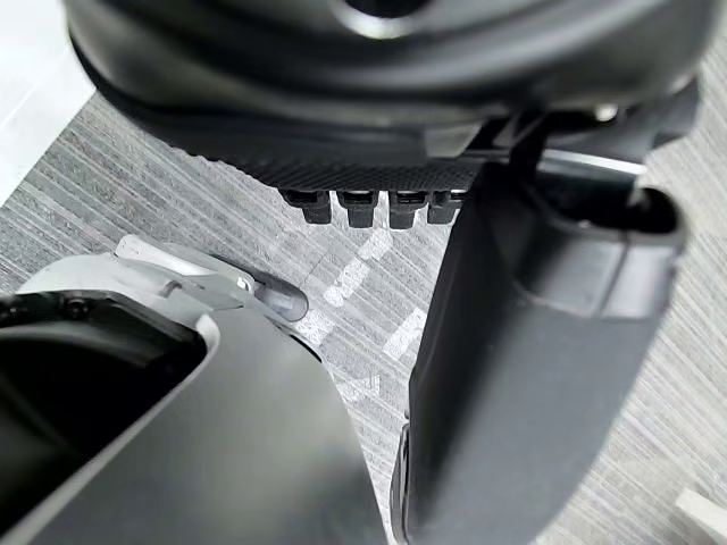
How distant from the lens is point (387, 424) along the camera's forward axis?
687 millimetres

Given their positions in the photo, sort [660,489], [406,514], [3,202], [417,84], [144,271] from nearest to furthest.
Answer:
[417,84] → [406,514] → [144,271] → [3,202] → [660,489]

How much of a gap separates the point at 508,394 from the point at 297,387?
6.0cm

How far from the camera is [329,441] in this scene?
0.10m

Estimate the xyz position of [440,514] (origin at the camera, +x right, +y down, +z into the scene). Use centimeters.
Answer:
(1.3, 4.8, 7.3)

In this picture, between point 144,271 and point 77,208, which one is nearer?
point 144,271

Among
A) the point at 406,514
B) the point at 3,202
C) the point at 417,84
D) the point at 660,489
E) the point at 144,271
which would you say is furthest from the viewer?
the point at 660,489

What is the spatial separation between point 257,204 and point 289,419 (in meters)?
0.56

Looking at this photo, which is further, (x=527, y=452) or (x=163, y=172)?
(x=163, y=172)

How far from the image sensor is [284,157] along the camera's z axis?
0.06 metres

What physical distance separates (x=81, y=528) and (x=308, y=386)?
5.8 cm

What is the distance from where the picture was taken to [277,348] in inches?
5.27

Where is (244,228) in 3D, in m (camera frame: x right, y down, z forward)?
(-0.231, -0.103, 0.576)

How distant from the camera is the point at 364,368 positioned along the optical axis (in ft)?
2.17

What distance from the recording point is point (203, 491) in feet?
0.17

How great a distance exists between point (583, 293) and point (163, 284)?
5.44 inches

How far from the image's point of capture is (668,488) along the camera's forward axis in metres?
0.92

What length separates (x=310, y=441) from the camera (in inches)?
3.32

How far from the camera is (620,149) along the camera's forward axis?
4.7cm

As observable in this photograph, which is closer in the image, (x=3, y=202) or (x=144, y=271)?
(x=144, y=271)

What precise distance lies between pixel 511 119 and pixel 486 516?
0.243ft

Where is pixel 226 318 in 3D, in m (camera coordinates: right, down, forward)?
(-0.046, 0.009, 0.102)

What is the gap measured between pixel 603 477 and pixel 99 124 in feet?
4.11
